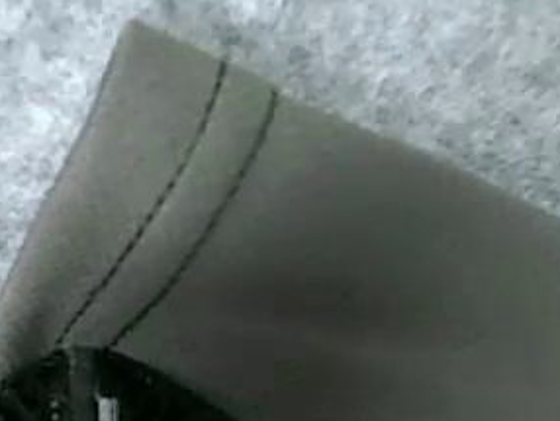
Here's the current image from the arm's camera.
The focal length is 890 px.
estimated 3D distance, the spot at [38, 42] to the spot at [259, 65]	2.7 centimeters.
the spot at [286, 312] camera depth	12.0 centimeters.
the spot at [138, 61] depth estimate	10.6 centimeters.
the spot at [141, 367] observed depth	11.5 centimeters.
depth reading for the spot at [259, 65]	11.0 centimeters.
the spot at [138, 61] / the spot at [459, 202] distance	4.5 centimeters.
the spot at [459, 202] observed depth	11.9 centimeters.
